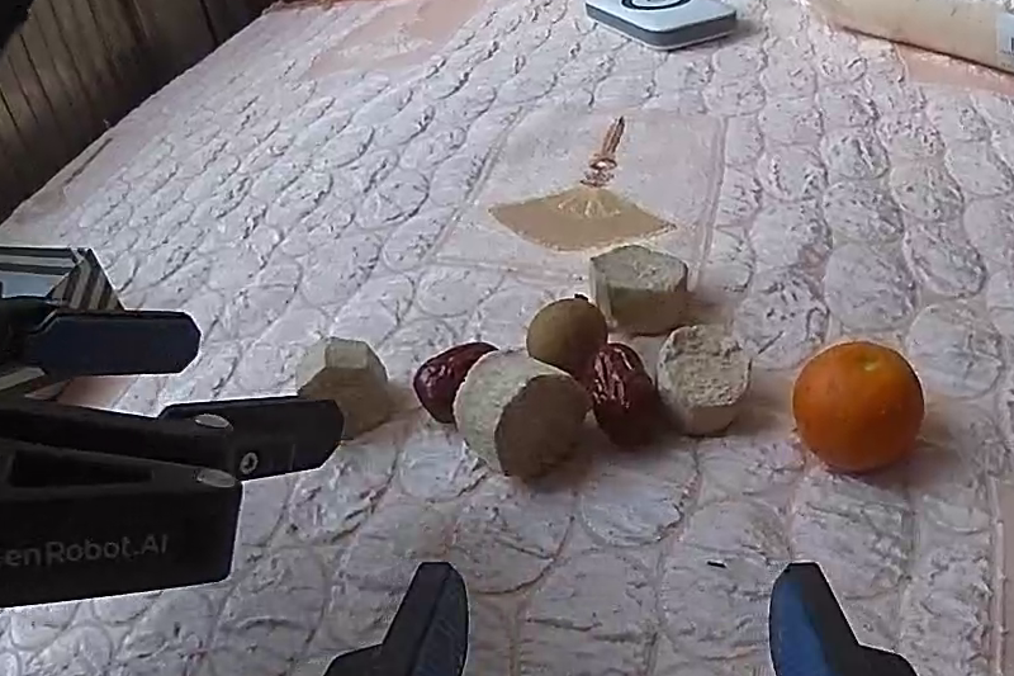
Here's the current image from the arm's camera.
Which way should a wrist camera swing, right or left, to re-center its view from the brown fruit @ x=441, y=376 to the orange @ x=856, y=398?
Right.
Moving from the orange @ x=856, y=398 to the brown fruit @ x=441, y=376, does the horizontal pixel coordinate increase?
No.
